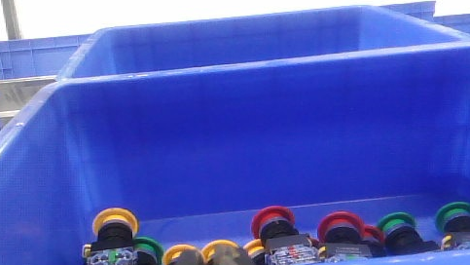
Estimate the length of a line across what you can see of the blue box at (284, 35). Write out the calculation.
Physical size ≈ 42.8 cm
Endpoints: (74, 55), (426, 23)
Size in the image = √((426 − 74)² + (55 − 23)²) = 353 px
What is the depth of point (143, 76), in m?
0.45
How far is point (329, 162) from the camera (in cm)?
49.8
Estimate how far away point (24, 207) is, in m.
0.33
